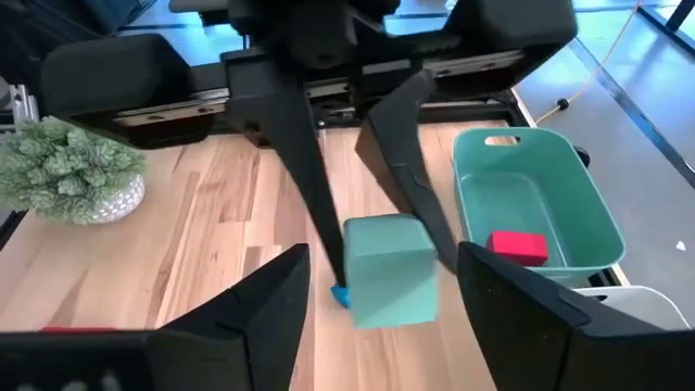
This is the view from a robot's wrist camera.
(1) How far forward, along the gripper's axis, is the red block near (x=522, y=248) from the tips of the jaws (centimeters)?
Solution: 25.5 centimeters
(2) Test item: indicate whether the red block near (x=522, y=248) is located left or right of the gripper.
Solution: Right
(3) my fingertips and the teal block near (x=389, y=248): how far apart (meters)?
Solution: 0.004 meters
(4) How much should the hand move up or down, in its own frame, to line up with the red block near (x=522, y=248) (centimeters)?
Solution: Down by 13.8 centimeters
